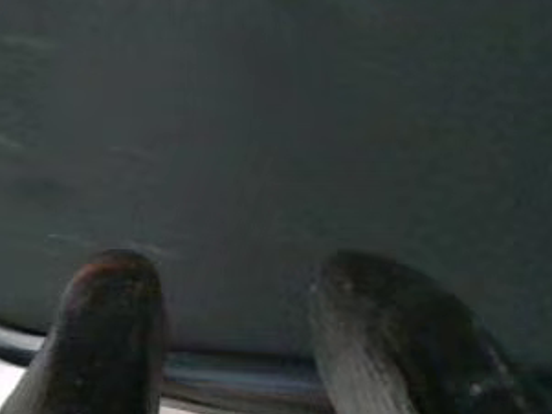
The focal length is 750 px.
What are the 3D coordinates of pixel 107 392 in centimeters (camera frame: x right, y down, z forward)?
(-1.5, 1.7, 6.4)

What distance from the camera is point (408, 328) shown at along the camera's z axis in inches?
2.99

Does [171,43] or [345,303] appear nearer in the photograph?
[345,303]

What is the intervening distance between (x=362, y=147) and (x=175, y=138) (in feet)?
0.19

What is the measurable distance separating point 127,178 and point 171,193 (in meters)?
0.01

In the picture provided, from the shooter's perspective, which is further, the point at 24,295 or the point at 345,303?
the point at 24,295

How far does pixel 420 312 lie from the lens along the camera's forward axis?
3.10 inches

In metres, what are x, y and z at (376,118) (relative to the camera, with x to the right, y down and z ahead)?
(0.031, -0.028, 0.242)

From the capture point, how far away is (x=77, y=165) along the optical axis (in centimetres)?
23.0

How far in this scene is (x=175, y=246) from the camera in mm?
229

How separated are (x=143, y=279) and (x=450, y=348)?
0.04m

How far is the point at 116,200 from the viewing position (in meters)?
0.23

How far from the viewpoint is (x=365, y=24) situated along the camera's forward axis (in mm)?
245

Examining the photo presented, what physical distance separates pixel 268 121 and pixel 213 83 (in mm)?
21

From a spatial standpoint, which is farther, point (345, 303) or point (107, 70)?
point (107, 70)

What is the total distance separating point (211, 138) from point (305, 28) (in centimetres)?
4.7

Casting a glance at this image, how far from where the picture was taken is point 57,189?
0.23 metres

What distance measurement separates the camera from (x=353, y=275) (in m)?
0.09

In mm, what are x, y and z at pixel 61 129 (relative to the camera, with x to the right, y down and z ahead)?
(-68, -25, 231)

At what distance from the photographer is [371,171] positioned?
23.9cm

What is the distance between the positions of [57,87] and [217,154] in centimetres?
5.6
